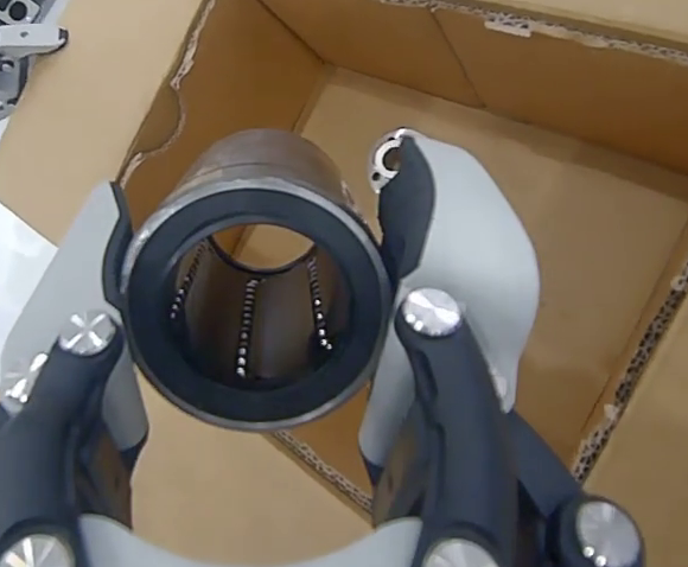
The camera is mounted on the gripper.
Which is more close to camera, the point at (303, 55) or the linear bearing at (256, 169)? The linear bearing at (256, 169)
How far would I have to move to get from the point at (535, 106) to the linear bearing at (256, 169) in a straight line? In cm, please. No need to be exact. Roughly 30 cm
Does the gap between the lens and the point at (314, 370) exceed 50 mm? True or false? True
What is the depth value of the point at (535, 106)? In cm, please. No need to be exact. Roughly 35 cm
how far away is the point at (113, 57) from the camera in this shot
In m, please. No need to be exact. Roughly 0.37 m
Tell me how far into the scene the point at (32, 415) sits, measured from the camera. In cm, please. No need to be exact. Roughly 7 cm
